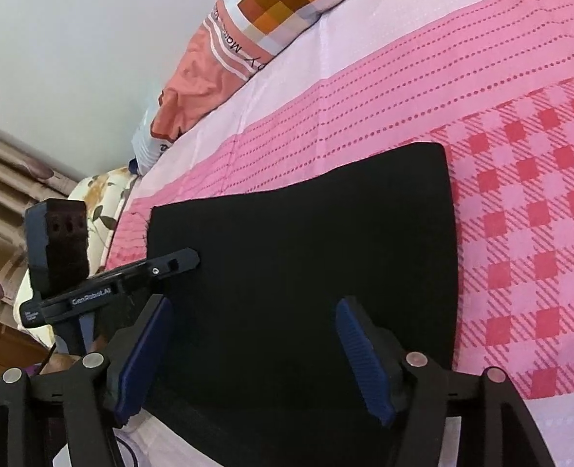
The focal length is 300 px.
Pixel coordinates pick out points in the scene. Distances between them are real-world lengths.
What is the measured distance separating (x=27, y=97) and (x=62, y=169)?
432mm

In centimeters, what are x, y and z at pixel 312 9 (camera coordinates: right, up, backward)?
(4.8, 33.3, -36.0)

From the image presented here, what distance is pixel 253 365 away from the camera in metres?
0.193

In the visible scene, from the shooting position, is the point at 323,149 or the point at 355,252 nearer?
the point at 355,252

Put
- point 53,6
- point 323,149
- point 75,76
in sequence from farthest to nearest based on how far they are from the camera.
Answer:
point 75,76 → point 53,6 → point 323,149

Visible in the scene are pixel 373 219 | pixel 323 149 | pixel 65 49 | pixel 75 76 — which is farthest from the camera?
pixel 75 76

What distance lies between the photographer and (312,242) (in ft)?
0.637

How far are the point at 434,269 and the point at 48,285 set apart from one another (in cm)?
27.7

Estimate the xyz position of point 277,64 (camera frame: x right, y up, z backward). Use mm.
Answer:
(-9, 265, -420)

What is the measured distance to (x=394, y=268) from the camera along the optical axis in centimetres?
15.3

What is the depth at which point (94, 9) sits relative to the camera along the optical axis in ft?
1.467

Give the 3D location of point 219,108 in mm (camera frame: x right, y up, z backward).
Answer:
(-125, 236, -526)

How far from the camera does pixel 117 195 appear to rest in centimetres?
75.9

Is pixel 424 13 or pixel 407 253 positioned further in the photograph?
pixel 424 13

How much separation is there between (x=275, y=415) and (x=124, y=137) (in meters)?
0.988

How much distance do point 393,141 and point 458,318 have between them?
0.130 meters

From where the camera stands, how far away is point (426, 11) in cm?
21.8

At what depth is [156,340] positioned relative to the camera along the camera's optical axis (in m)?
0.092

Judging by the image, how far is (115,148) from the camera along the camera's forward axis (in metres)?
0.926

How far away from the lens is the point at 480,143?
0.487 feet

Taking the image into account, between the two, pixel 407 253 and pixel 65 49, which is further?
pixel 65 49

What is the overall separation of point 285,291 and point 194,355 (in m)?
0.108

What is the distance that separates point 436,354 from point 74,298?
0.787 ft
